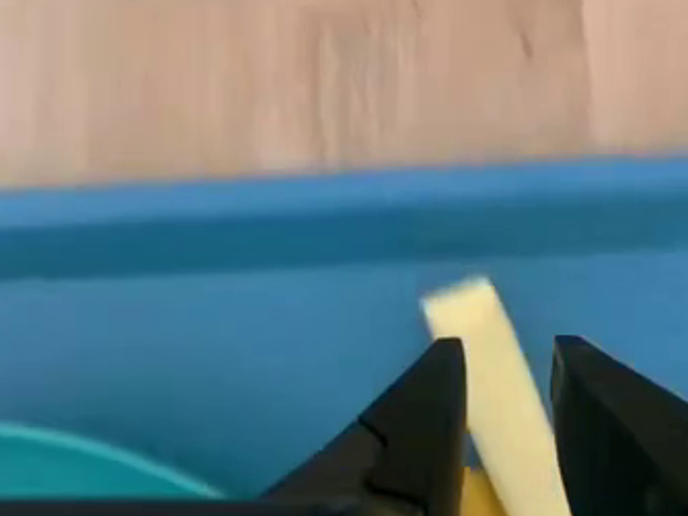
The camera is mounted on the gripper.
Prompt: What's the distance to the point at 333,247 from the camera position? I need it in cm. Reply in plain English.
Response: Seen from the camera, the point at 333,247 lies at a depth of 17.0 centimetres.

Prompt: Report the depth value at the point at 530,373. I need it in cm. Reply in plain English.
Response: Seen from the camera, the point at 530,373 lies at a depth of 16.5 centimetres.

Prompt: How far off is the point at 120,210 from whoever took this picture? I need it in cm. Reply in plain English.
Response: The camera sees the point at 120,210 at a depth of 16.4 centimetres.

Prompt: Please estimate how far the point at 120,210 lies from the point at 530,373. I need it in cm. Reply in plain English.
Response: Measured in 3D, the distance from the point at 120,210 to the point at 530,373 is 10.8 centimetres.

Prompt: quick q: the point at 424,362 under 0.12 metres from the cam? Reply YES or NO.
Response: YES

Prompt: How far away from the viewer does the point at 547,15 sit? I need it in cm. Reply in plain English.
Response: Along the camera's viewing axis, the point at 547,15 is 17.2 centimetres out.

